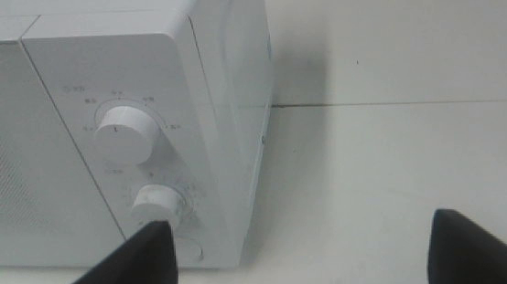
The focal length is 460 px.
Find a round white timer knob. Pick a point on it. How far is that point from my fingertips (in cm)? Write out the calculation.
Where the fingertips would meet: at (293, 248), depth ~ 12.0 cm
Round white timer knob: at (126, 132), depth ~ 28.9 cm
Ahead = object depth - fingertip depth = 28.9 - 12.0 = 16.9 cm
Right of the fingertips ~ -10.5 cm
Down from the fingertips ~ -3.0 cm
Straight-line distance = sqrt(ahead**2 + right**2 + down**2) = sqrt(16.9**2 + (-10.5)**2 + (-3.0)**2) = 20.1 cm
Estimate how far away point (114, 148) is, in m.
0.299
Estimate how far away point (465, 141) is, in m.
0.526
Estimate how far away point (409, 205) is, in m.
0.466
